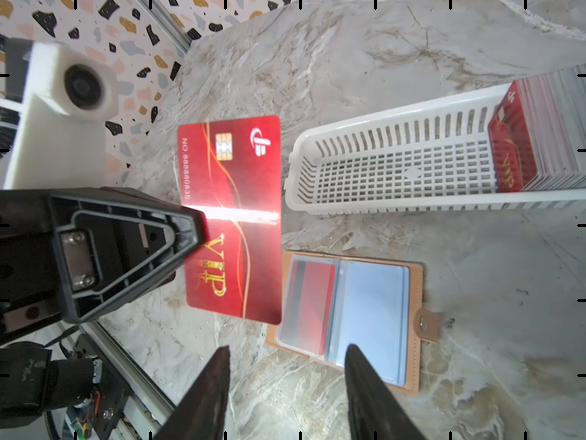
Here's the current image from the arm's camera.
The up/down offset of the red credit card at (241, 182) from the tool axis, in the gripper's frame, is 5.2 centimetres up.
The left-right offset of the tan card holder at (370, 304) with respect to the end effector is 8.0 centimetres right.
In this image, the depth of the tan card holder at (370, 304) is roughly 24.1 centimetres.
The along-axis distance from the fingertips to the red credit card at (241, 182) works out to 4.4 centimetres.
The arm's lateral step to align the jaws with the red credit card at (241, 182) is 2.2 centimetres left.
